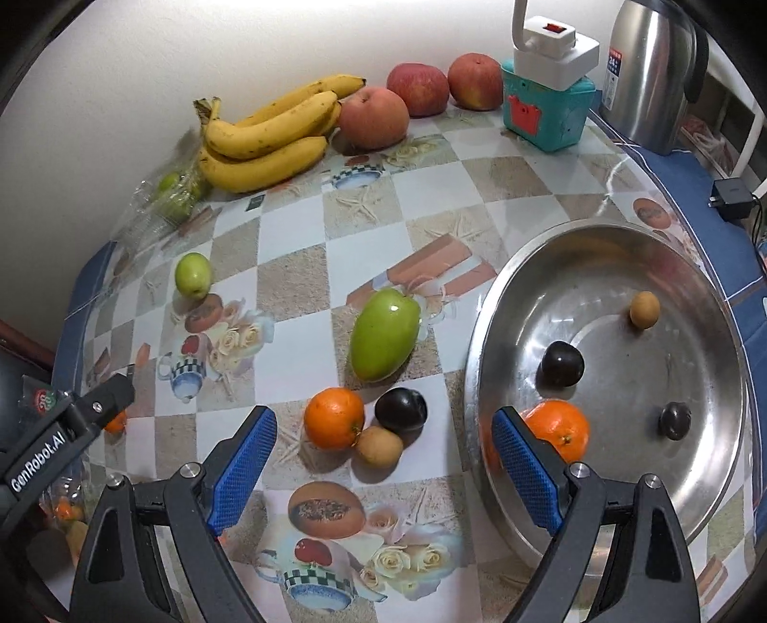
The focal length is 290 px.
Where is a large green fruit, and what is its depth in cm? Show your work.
Location: (384, 331)
Edges: (360, 379), (404, 296)
Size in the image = sqrt((404 - 360)^2 + (379 - 296)^2) = 94 px
Physical size ≈ 5.3 cm
Depth = focal length * physical size / size in the image = 290 * 5.3 / 94 = 16.4 cm
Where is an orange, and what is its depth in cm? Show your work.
Location: (334, 416)
Edges: (334, 387), (334, 449)
Size in the image = 449 - 387 = 62 px
Physical size ≈ 3.4 cm
Depth = focal length * physical size / size in the image = 290 * 3.4 / 62 = 15.9 cm
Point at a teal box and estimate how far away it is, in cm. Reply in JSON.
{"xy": [550, 118], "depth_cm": 18.7}
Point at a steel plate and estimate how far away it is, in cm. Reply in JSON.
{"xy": [568, 286], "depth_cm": 17.2}
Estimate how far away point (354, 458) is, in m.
0.17
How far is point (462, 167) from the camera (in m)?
0.23
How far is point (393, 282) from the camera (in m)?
0.21
